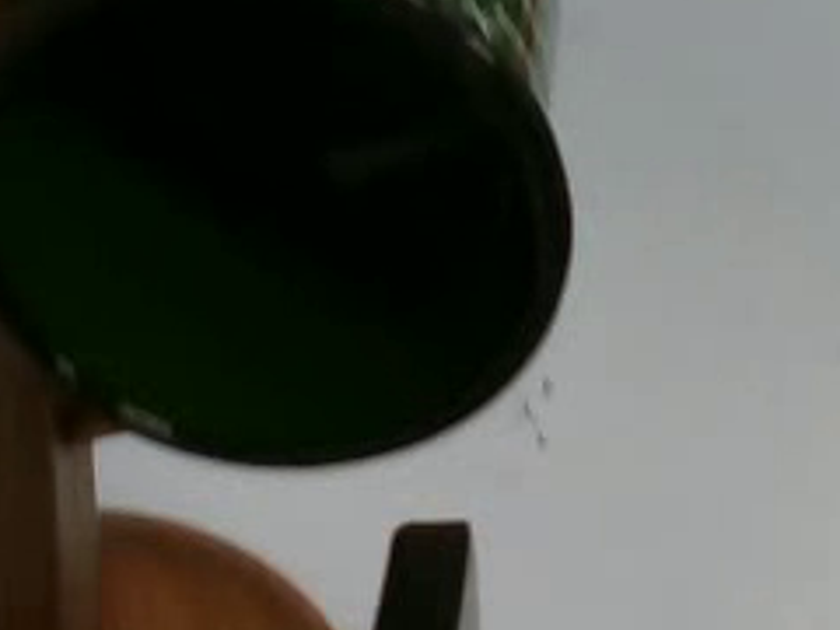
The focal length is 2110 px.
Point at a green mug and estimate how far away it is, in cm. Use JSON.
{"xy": [257, 197], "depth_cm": 35.4}
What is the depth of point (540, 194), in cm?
28.9
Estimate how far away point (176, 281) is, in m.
0.34
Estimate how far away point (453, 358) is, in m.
0.32
